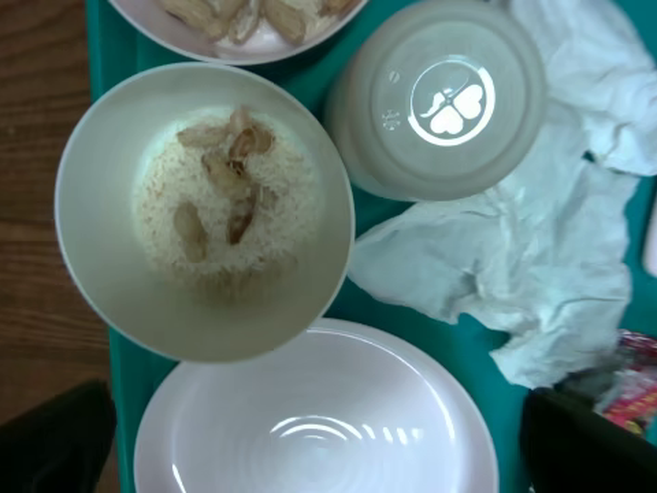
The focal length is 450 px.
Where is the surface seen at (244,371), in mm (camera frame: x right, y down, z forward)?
(-43, 64, 227)

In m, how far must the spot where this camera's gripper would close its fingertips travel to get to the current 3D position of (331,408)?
0.151

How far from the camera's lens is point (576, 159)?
0.638 ft

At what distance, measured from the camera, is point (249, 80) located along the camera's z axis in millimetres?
159

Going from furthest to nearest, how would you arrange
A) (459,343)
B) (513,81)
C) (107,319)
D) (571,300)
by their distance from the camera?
1. (459,343)
2. (571,300)
3. (107,319)
4. (513,81)

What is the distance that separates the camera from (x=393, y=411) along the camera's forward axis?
236mm

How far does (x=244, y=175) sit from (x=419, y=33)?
4.12 inches

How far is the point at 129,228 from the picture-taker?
0.211 meters

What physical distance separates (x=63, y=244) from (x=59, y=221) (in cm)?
1.0

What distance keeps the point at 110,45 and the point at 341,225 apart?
0.134m

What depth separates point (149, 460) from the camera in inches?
8.86

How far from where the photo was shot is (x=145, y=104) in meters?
0.170

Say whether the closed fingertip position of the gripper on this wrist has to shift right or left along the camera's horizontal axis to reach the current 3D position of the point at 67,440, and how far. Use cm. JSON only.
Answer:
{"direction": "left", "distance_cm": 4.4}

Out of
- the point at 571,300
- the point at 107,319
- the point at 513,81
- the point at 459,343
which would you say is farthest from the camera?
the point at 459,343

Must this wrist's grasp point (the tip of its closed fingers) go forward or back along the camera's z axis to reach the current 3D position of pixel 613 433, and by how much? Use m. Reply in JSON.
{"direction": "back", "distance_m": 0.023}

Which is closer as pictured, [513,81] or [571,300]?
[513,81]

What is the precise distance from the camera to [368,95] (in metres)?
0.126

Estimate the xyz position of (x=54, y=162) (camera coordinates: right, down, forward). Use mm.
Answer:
(-137, -42, 218)

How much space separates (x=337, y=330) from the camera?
0.216m

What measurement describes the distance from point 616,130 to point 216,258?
0.185 meters

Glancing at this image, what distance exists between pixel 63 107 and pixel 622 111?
252 mm

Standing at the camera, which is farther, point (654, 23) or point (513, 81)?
point (654, 23)

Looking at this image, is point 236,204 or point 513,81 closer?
point 513,81

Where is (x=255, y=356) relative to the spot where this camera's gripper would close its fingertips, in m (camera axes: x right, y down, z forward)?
(-0.026, 0.010, 0.083)

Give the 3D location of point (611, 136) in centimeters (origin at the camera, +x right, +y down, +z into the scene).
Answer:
(12.1, -4.7, 19.2)

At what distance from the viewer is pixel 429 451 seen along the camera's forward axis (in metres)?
0.240

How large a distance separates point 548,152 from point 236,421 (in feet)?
0.660
